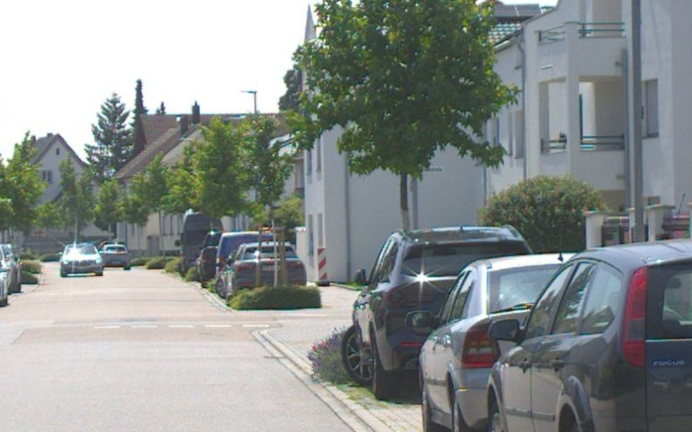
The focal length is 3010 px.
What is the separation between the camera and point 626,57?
249ft

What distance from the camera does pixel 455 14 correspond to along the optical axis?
3473 centimetres

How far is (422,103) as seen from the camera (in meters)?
35.1

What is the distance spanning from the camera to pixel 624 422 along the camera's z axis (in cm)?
1477

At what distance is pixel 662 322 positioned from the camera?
1495 cm

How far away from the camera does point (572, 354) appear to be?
16647 millimetres

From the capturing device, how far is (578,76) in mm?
77424
